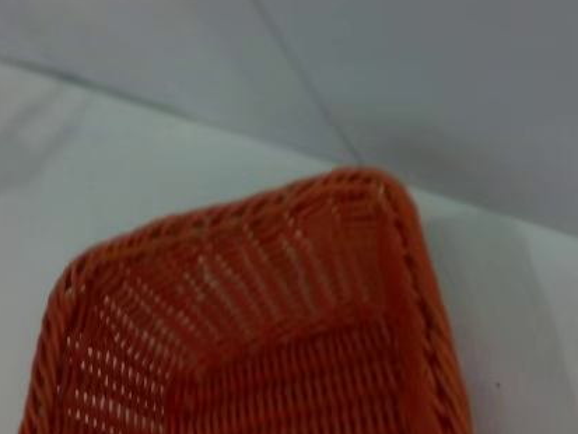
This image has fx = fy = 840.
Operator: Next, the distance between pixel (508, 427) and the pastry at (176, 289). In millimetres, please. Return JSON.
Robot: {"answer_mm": null}
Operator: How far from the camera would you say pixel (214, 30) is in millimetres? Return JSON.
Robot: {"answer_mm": 452}
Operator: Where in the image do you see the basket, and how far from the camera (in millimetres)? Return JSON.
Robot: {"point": [263, 377], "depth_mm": 455}
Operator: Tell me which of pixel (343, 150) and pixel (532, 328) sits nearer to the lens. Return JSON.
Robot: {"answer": "pixel (532, 328)"}
